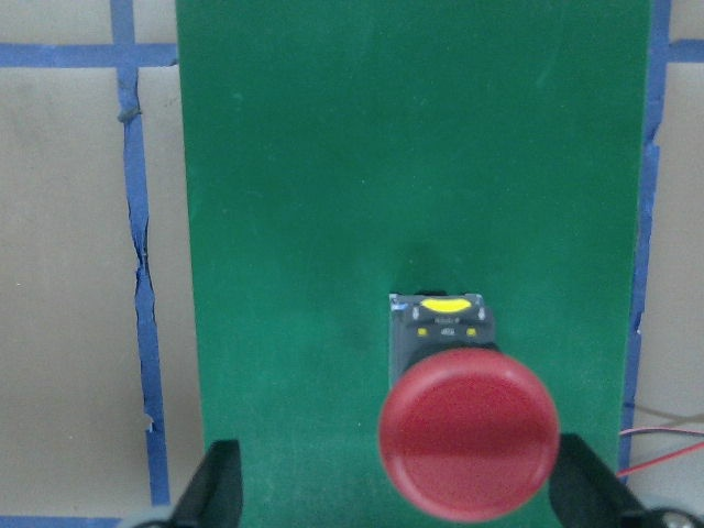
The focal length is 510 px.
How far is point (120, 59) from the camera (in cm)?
23.2
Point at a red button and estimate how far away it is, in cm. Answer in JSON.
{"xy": [470, 428], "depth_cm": 12.4}
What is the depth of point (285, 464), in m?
0.186
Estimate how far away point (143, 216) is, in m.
0.244
